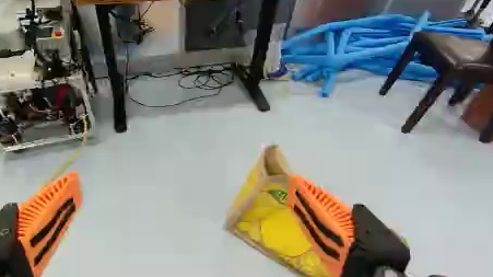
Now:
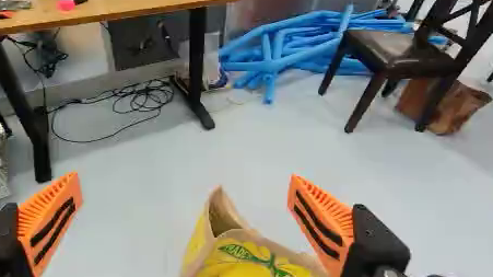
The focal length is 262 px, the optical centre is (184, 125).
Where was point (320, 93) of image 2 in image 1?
[381, 93]
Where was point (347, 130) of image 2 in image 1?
[403, 130]
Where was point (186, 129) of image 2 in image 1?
[242, 108]
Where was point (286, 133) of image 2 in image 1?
[339, 124]
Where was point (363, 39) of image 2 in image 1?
[433, 41]
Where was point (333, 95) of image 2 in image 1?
[395, 97]
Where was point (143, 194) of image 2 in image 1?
[200, 153]
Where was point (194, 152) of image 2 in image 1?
[247, 128]
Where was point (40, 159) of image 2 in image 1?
[119, 113]
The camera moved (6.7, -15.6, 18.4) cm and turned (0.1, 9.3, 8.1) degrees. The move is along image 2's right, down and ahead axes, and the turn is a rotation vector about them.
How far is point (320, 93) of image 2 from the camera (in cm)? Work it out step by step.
In image 1: (381, 93)
Lens distortion: small
With the camera's turn undone = (381, 93) rotated by (-0.1, -9.3, -8.1) degrees = (316, 75)
Disparity in y = 75 - 93 = -18 px
Pixels from centre = 75 - 125 = -50 px
Depth = (focal length × move down - pixels from centre × move ahead) / disparity = (262 × (-15.6) - (-50) × 18.4) / (-18) = (-4087.2 - (-920)) / (-18) = -3167.2 / (-18) = 176.0 cm
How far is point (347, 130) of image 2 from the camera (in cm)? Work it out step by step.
In image 1: (403, 130)
Lens distortion: small
With the camera's turn undone = (403, 130) rotated by (-0.1, -9.3, -8.1) degrees = (338, 105)
Disparity in y = 105 - 130 = -25 px
Pixels from centre = 105 - 125 = -20 px
Depth = (focal length × move down - pixels from centre × move ahead) / disparity = (262 × (-15.6) - (-20) × 18.4) / (-25) = (-4087.2 - (-368)) / (-25) = -3719.2 / (-25) = 148.8 cm
